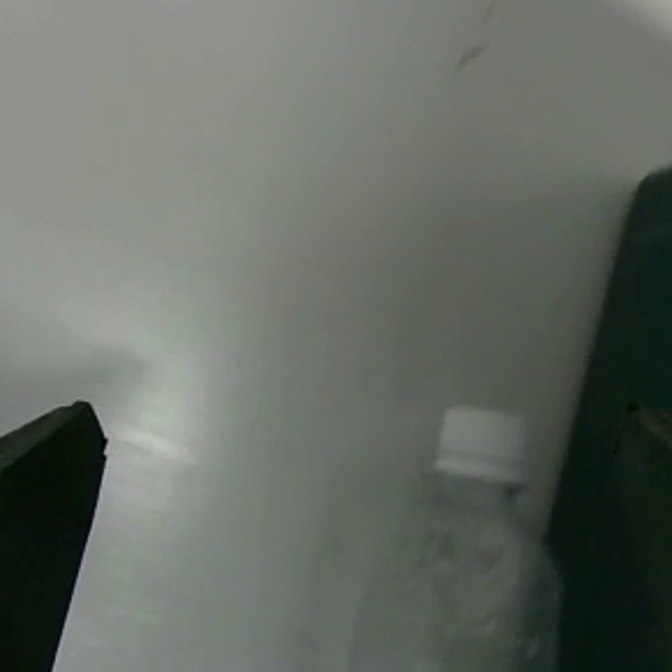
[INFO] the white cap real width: 2.8 cm
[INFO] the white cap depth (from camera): 28.0 cm
